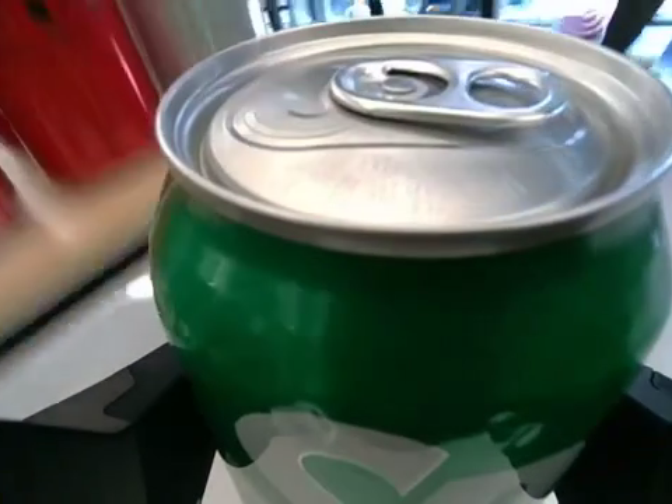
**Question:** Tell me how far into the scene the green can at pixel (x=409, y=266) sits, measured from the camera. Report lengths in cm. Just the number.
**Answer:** 5

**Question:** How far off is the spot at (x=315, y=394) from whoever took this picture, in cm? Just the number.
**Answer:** 6

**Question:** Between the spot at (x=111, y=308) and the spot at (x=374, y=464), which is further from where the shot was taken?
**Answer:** spot at (x=111, y=308)

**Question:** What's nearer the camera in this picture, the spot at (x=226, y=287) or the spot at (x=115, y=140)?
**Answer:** spot at (x=226, y=287)

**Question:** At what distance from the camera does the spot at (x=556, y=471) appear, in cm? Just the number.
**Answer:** 7

